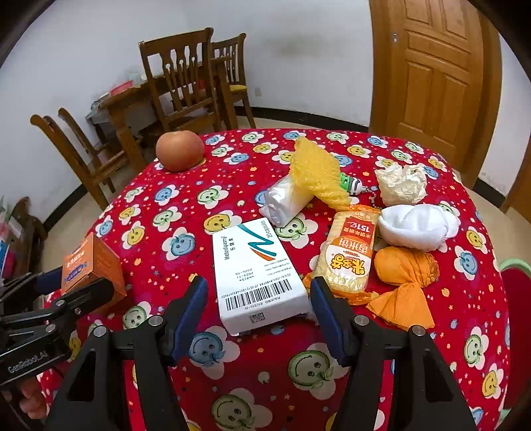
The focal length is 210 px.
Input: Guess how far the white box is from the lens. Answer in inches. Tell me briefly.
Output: The white box lies at roughly 4.4in from the camera.
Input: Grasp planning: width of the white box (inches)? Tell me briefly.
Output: The width across the white box works out to 1.9in.
